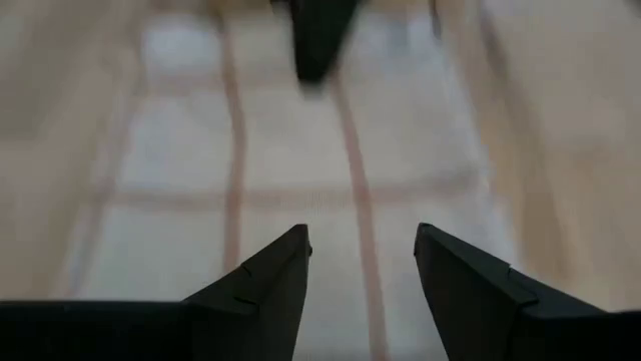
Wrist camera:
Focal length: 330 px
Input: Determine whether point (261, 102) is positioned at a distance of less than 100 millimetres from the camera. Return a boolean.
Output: false
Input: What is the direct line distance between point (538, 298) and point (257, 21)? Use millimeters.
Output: I get 206 millimetres.
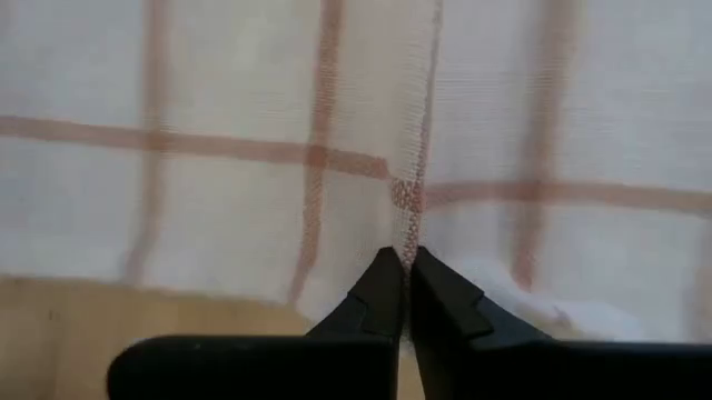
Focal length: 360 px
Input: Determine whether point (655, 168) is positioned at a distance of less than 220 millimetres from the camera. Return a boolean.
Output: true
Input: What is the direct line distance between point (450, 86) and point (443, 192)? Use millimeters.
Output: I get 34 millimetres.
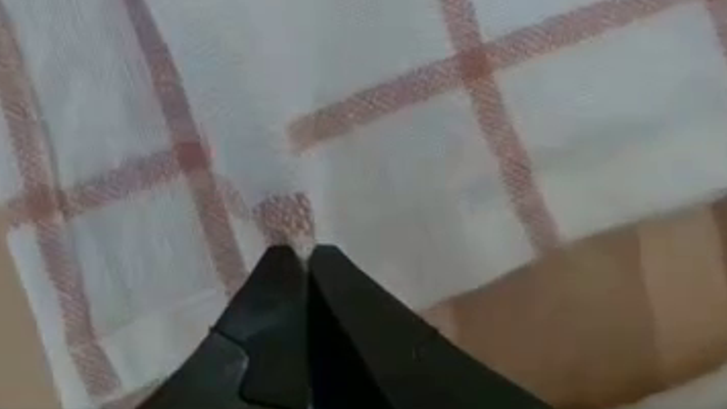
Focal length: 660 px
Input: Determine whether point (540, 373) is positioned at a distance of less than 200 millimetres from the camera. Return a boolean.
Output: true
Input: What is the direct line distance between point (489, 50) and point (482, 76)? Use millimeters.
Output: I get 6 millimetres.
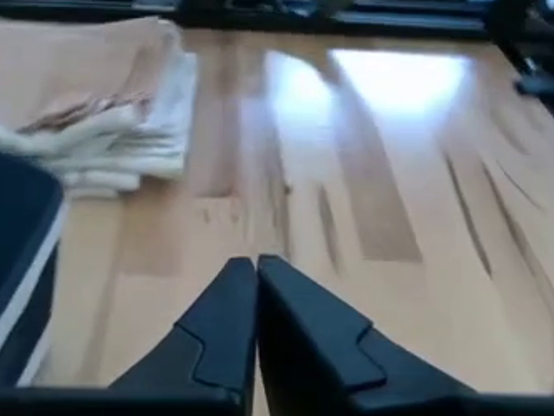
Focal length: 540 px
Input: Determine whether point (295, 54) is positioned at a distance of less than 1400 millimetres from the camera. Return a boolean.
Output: true
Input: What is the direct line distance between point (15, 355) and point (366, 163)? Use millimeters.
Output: I get 326 millimetres.
